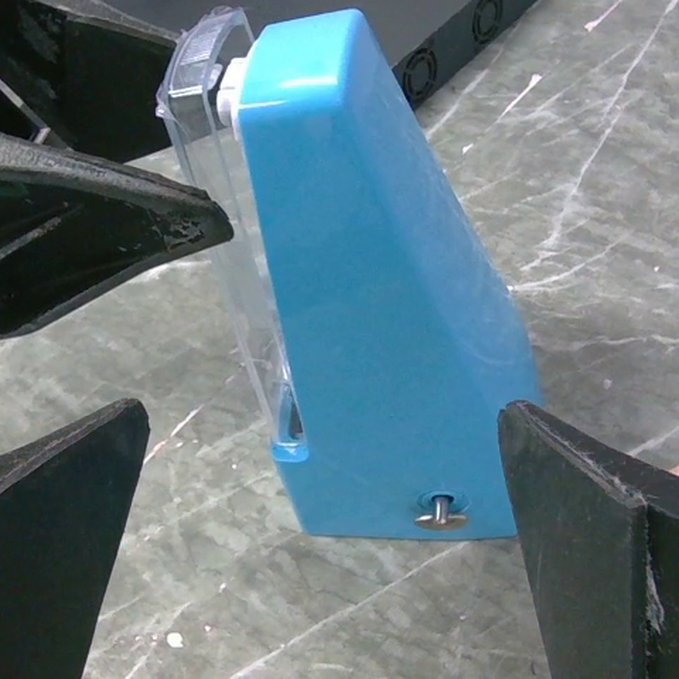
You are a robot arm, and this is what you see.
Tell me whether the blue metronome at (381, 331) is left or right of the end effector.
right

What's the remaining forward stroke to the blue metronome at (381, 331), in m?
around 0.031 m

